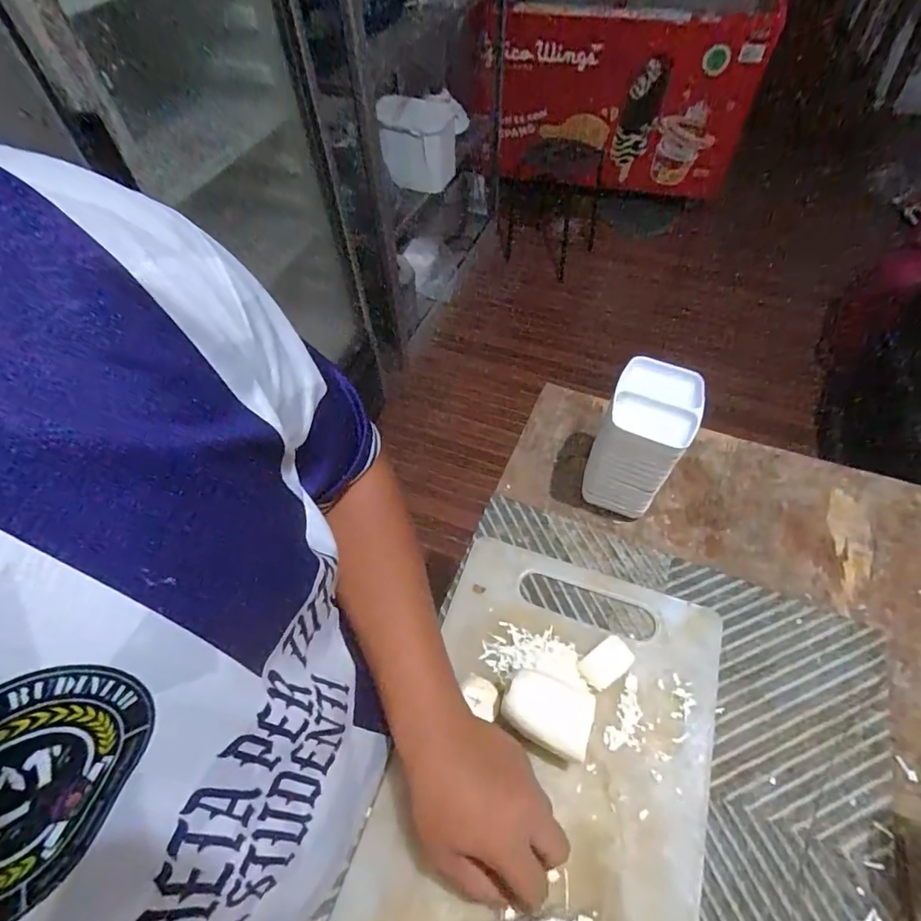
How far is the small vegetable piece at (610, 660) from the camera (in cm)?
46.3
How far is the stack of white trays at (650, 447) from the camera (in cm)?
53.9
